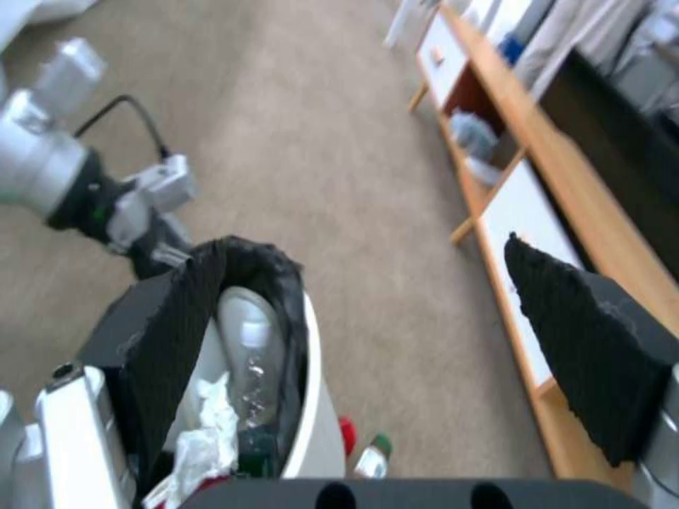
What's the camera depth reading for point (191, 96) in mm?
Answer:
1053
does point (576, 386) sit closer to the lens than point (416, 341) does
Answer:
Yes
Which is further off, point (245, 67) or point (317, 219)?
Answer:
point (245, 67)
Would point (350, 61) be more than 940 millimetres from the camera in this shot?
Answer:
Yes
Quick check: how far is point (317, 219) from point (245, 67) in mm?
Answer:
602
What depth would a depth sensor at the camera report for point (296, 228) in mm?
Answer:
953
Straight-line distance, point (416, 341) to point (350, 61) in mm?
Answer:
1302
